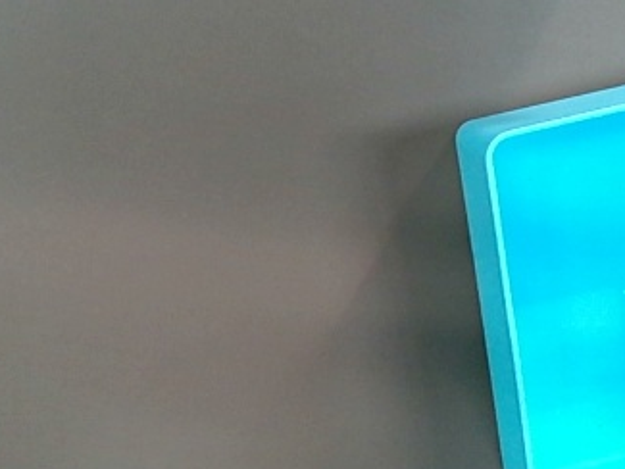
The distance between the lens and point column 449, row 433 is twenty-four inches.
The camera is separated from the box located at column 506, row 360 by twenty inches.
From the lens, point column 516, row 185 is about twenty-two inches away.
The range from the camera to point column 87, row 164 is twenty inches.
